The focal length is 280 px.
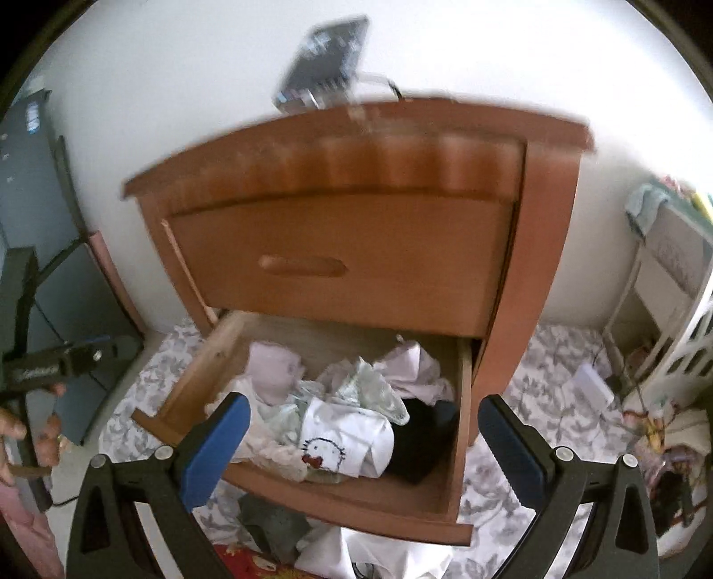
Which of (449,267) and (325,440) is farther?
(325,440)

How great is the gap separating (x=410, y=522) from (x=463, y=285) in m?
0.199

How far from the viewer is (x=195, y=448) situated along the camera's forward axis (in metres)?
0.067

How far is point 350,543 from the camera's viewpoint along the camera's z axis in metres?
0.321

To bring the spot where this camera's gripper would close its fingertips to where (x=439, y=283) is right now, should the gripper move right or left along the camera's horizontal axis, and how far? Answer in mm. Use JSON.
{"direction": "right", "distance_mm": 69}

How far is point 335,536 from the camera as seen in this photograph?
1.019 feet

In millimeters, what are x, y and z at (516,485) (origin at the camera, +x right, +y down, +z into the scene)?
(52, 57, 67)

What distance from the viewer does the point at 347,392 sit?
28.9cm

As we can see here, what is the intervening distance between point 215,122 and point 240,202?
52.3cm

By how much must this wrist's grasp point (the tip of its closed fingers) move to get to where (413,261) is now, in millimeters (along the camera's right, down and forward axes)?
(44, -82, 100)

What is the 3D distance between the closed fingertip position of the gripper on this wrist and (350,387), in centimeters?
16.9

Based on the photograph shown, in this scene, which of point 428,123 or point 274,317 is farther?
point 274,317

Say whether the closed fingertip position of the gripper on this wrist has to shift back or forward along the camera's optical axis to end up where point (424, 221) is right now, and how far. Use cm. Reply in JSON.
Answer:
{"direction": "forward", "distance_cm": 7.2}

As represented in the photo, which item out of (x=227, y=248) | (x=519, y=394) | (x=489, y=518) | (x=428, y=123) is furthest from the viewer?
(x=519, y=394)

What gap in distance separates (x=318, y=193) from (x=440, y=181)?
9.6cm

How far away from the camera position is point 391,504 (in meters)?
0.236

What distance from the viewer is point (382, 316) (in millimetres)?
284

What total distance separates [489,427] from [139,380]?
87.7cm

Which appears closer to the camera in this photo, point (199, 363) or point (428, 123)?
point (428, 123)

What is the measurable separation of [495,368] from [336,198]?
0.794ft

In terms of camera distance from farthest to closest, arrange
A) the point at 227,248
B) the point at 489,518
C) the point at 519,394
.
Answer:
the point at 519,394
the point at 489,518
the point at 227,248

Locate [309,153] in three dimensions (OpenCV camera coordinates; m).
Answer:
(-0.038, -0.120, 0.179)

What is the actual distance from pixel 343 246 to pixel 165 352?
74.1cm

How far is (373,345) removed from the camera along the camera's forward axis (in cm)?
41.2

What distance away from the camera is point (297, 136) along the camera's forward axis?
0.156 meters

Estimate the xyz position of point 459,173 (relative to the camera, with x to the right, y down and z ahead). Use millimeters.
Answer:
(68, -97, 164)

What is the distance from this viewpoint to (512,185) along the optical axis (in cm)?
15.7
